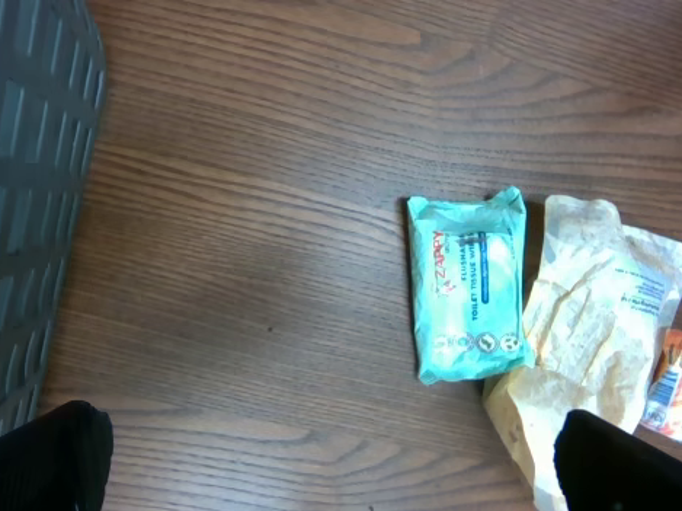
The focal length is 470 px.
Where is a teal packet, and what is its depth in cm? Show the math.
Pixel: (467, 235)
Opposite edges: (466, 202), (476, 377)
Size in pixels = √((476 − 466)² + (377 − 202)²) = 175 px
Real size ≈ 11.8 cm
Distance from the camera = focal length × real size ÷ size in pixels = 470 × 11.8 ÷ 175 = 31.7 cm
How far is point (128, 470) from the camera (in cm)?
32.1
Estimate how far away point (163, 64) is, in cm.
30.0
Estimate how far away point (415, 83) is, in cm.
31.9
